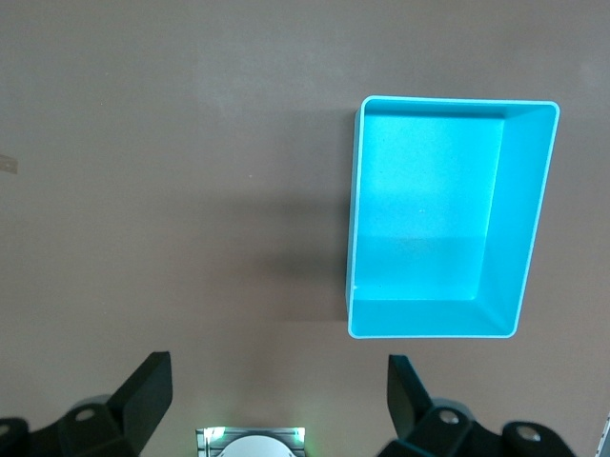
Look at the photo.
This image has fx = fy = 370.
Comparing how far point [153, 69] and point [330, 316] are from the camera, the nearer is point [153, 69].
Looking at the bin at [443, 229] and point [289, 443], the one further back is point [289, 443].
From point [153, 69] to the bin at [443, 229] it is 48.5cm.
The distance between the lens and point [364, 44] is 50.4cm.
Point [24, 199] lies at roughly 54.5cm from the camera.
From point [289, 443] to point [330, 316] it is 27.2cm.
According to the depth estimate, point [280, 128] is 53.0cm from the camera.
